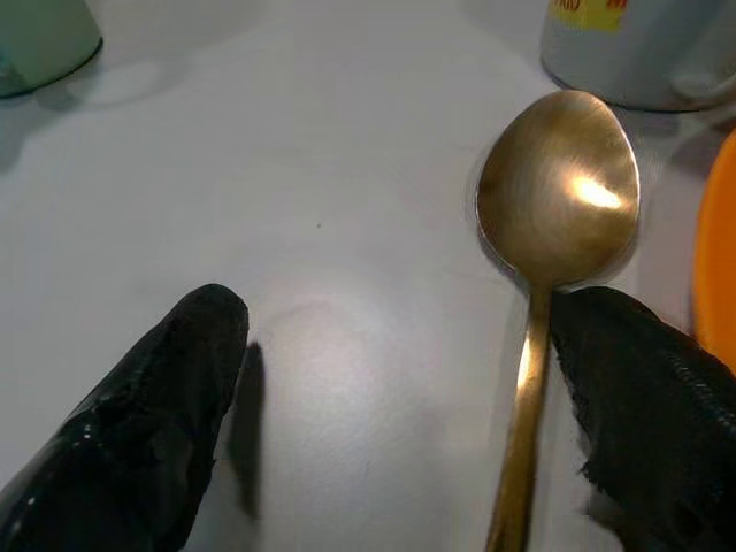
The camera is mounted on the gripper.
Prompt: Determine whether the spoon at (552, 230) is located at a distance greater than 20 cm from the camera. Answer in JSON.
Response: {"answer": false}

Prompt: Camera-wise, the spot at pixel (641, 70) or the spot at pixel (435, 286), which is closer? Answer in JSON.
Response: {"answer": "spot at pixel (435, 286)"}

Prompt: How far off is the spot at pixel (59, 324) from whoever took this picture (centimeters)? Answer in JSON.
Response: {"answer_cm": 11.4}

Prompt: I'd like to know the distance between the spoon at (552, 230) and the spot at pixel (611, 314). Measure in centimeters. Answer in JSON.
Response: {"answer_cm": 4.1}

